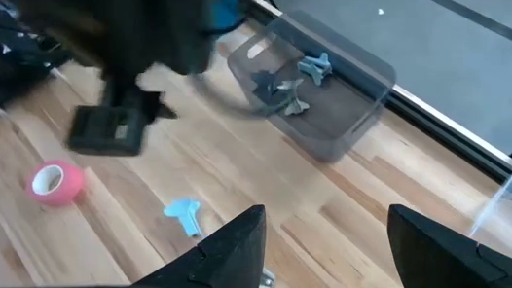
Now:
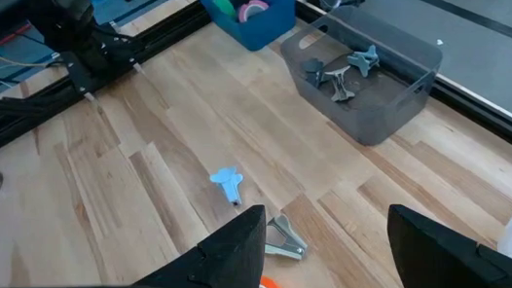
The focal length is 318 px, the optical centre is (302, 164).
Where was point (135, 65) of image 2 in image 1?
[53, 70]
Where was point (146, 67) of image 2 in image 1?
[66, 71]
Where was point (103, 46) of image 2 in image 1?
[6, 50]
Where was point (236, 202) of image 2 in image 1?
[195, 235]
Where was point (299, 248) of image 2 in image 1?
[267, 280]
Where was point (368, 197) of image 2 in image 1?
[331, 218]
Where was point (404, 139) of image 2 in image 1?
[360, 154]
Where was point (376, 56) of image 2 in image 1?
[328, 65]
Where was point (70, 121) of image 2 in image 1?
out of view
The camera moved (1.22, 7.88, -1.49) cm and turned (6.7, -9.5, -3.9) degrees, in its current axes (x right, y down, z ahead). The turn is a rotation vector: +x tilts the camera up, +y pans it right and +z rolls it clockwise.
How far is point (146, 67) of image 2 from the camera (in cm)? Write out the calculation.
Match in image 1: (66, 71)
Lens distortion: small
Corrected for the turn = (66, 71) rotated by (-6.7, 9.5, 3.9) degrees = (149, 105)
Disparity in y = 105 − 67 = 38 px
Pixels from centre = 105 − 164 = -59 px
Depth = (focal length × move down − pixels from centre × move ahead) ÷ disparity = (318 × 7.88 − (-59) × (-1.49)) ÷ 38 = (2505.84 − 87.91) ÷ 38 = 2417.93 ÷ 38 = 63.6 cm
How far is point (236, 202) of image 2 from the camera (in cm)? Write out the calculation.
Match in image 1: (195, 235)
Lens distortion: small
Corrected for the turn = (195, 235) rotated by (-6.7, 9.5, 3.9) degrees = (243, 266)
Disparity in y = 266 − 202 = 64 px
Pixels from centre = 266 − 164 = 102 px
Depth = (focal length × move down − pixels from centre × move ahead) ÷ disparity = (318 × 7.88 − 102 × (-1.49)) ÷ 64 = (2505.84 − (-151.98)) ÷ 64 = 2657.82 ÷ 64 = 41.5 cm
